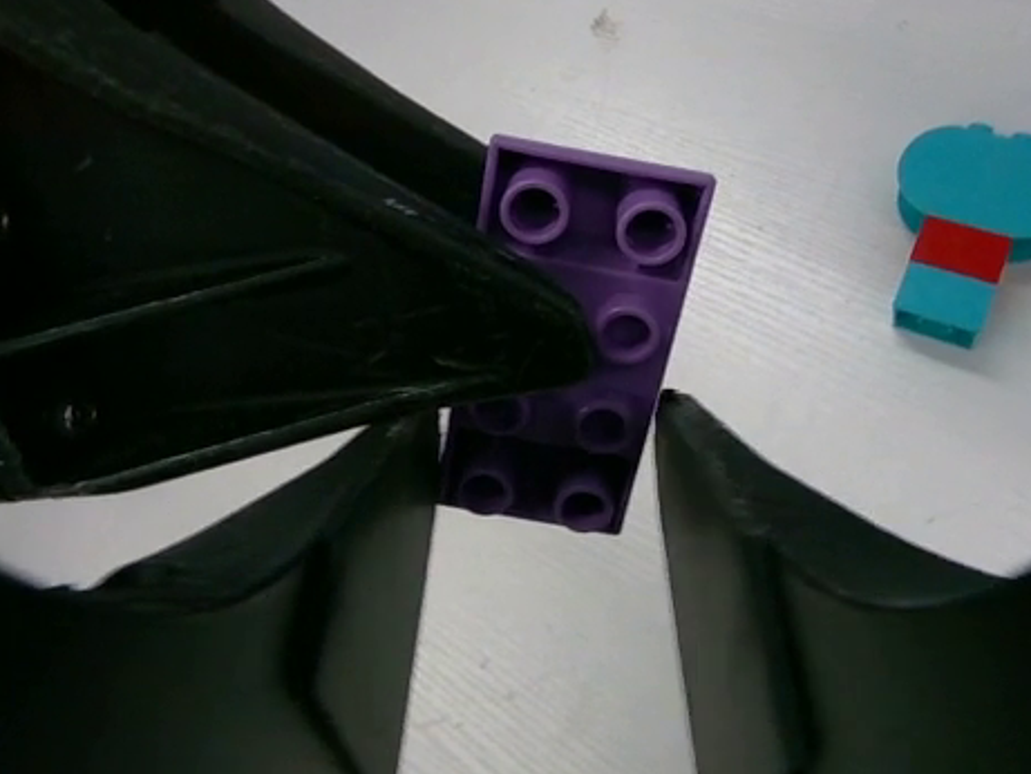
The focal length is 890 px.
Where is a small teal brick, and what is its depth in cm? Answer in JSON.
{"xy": [942, 303], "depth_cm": 31.9}
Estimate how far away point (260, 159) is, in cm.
10.9
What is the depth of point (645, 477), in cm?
37.2
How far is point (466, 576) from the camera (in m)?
0.388
